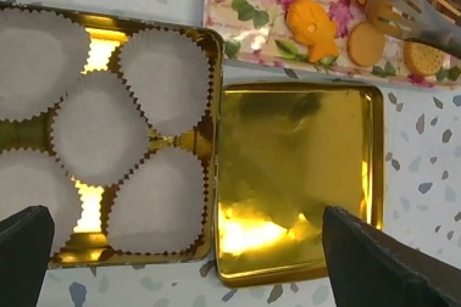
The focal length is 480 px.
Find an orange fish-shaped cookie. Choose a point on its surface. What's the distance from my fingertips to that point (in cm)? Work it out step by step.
Where the fingertips would meet: pixel (185, 214), depth: about 14.8 cm
Orange fish-shaped cookie: pixel (307, 21), depth: about 40.9 cm
Ahead = object depth - fingertip depth = 40.9 - 14.8 = 26.1 cm
Right of the fingertips: about 9.1 cm
Down from the fingertips: about -12.3 cm
Total distance = sqrt(ahead^2 + right^2 + down^2) = sqrt(26.1^2 + 9.1^2 + (-12.3)^2) = 30.3 cm
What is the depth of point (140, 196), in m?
0.357
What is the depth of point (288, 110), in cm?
42.7
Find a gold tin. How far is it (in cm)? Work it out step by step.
Position in the image: (299, 149)
Opposite edges: (300, 82), (300, 279)
Size in the image = 279 - 82 = 197 px
Actual size: about 17.9 cm
Distance = focal length * actual size / size in the image = 480 * 17.9 / 197 = 43.6 cm
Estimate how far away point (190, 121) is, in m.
0.366
